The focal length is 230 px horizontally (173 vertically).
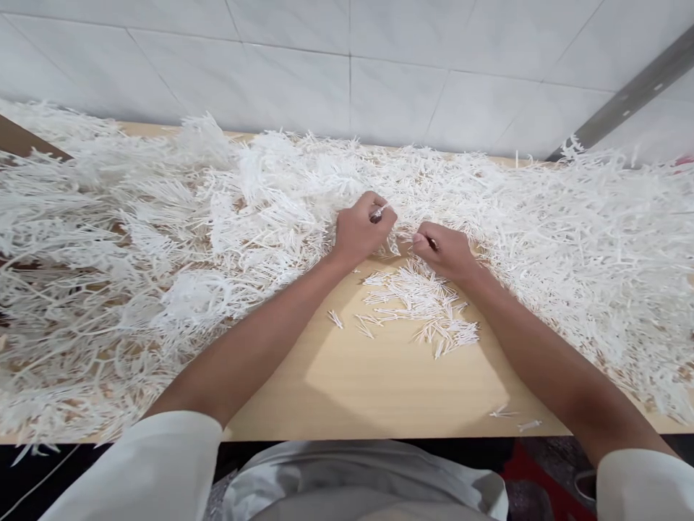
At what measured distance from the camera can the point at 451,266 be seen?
10.76 inches

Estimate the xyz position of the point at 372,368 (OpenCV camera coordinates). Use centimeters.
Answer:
(3.2, 17.5, 27.7)

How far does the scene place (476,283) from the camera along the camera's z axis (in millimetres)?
273

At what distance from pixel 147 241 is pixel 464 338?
42.0 cm

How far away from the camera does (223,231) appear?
0.280 meters

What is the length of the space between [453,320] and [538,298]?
0.450ft

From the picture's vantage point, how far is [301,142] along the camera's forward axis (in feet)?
1.355

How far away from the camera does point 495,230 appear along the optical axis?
33.2 centimetres

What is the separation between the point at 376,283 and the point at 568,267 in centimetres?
28.2

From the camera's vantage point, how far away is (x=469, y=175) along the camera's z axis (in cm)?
38.3

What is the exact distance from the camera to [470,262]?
26.6 centimetres

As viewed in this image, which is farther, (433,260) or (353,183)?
(353,183)

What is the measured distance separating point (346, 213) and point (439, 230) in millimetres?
117

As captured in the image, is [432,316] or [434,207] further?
[434,207]

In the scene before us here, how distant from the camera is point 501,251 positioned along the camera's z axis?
31.9 centimetres

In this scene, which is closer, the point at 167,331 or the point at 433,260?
the point at 433,260

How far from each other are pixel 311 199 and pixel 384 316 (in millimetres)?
225

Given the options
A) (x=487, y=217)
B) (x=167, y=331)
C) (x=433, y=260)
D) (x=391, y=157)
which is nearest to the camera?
(x=433, y=260)

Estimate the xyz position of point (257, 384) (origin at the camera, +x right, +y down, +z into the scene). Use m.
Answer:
(-0.088, 0.165, 0.245)

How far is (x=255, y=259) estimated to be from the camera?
0.318m

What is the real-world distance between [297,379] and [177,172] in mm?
371

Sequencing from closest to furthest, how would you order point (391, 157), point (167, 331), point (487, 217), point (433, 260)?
point (433, 260), point (167, 331), point (487, 217), point (391, 157)

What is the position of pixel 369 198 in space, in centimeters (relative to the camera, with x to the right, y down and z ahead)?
(2.9, -10.3, 28.6)
